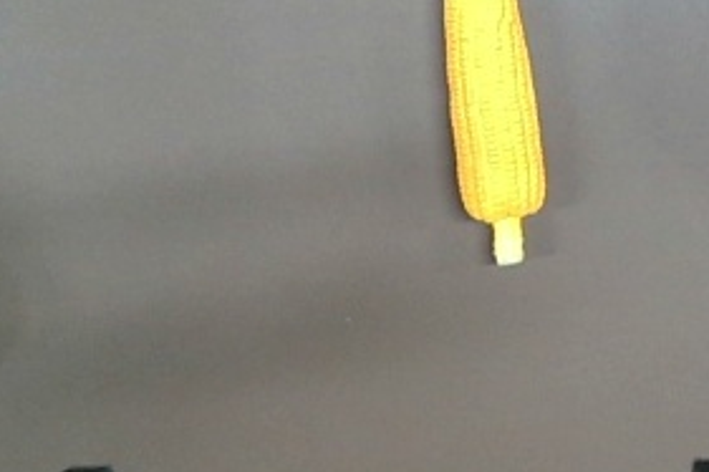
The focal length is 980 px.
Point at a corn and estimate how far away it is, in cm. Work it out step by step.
Location: (498, 155)
Edge pixels: (451, 91), (531, 82)
Size in pixels = sqrt((531 - 451)^2 + (91 - 82)^2) = 81 px
Actual size: about 4.6 cm
Distance = focal length * actual size / size in pixels = 980 * 4.6 / 81 = 55.7 cm
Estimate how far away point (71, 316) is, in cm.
61.2
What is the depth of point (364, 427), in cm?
62.0
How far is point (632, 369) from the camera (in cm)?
61.5
